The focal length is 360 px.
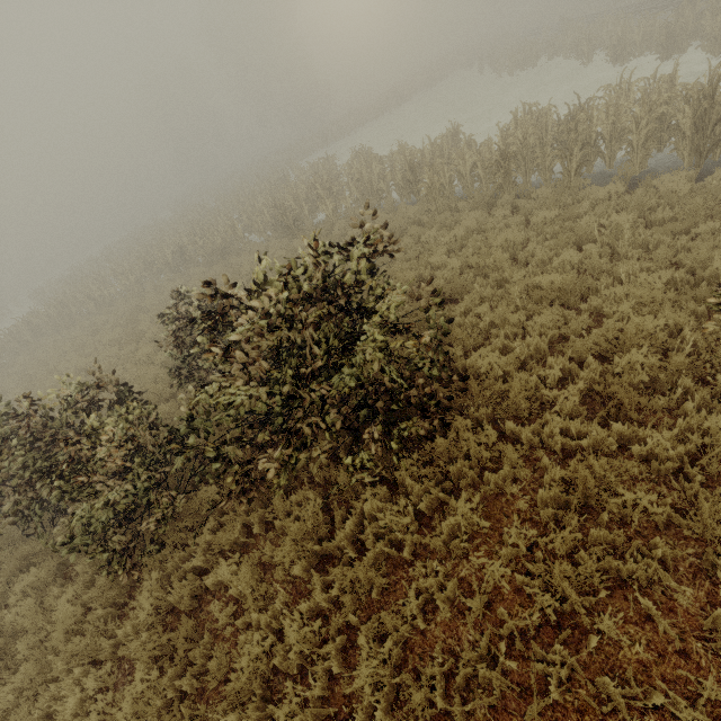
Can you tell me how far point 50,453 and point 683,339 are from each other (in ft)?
34.5

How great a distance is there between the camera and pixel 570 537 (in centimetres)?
396

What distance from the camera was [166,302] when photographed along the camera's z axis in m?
17.6

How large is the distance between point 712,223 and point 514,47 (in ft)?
111

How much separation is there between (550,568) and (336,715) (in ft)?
9.27

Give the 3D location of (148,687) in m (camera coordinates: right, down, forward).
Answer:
(-2.90, 4.46, 4.92)

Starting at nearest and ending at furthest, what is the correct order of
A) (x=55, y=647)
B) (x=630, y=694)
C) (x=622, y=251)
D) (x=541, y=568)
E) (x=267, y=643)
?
(x=630, y=694) → (x=541, y=568) → (x=267, y=643) → (x=55, y=647) → (x=622, y=251)

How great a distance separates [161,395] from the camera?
10.3 m

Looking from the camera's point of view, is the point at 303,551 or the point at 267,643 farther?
the point at 303,551

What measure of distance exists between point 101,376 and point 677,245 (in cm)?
1088

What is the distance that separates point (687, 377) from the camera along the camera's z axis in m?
4.85

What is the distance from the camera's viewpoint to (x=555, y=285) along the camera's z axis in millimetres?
6852

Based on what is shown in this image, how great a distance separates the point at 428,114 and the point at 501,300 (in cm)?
3082

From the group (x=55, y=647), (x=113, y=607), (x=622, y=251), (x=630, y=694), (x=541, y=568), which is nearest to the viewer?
(x=630, y=694)

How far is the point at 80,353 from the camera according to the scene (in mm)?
17141

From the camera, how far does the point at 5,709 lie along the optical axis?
16.8ft

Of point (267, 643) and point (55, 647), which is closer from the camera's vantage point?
point (267, 643)

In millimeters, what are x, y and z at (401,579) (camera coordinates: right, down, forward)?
(491, 2614, 4301)

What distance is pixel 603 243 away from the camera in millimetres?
7832

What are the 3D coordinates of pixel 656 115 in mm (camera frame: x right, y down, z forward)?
(7364, -6101, 8977)

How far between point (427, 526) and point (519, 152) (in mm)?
11515

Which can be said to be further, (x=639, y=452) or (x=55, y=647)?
(x=55, y=647)
